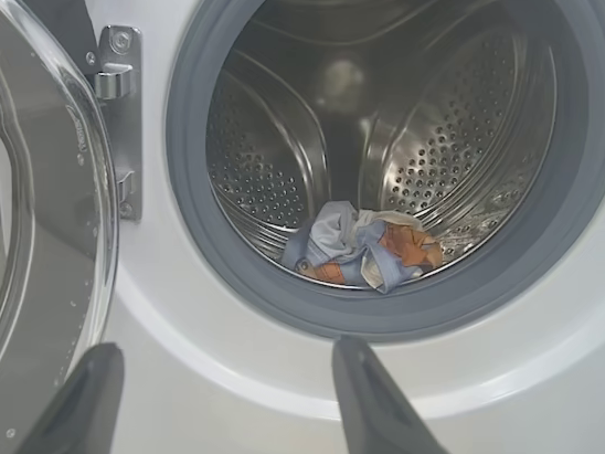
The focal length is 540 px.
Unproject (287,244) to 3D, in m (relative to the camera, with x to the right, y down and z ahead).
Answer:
(-0.015, 0.019, 0.533)

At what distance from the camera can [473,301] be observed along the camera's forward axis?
0.45m

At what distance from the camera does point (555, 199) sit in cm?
41.6

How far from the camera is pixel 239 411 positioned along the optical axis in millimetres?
464

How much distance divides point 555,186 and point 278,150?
1.137 feet

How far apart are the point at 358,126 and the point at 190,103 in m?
0.35

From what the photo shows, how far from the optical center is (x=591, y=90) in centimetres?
37.4

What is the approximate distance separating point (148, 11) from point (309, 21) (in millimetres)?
321

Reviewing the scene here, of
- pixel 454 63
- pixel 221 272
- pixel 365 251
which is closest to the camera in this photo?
pixel 221 272

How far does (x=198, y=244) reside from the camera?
0.41 meters

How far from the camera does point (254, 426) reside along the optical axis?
0.47m

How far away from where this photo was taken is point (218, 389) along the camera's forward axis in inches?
17.75

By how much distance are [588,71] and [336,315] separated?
0.25 m

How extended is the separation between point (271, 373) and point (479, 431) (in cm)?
19.2

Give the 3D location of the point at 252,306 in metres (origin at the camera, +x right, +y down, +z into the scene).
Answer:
(-0.041, 0.066, 0.437)

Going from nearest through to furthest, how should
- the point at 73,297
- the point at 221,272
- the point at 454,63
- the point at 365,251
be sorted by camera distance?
the point at 73,297 < the point at 221,272 < the point at 365,251 < the point at 454,63

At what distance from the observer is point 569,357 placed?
45.7 cm

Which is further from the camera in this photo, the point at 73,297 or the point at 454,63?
the point at 454,63

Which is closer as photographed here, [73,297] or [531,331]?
[73,297]

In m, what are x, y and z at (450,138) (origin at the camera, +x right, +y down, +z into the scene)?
(0.176, -0.104, 0.675)

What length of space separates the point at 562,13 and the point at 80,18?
0.28 m

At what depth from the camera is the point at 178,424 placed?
1.543 feet

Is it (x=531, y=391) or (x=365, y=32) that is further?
(x=365, y=32)
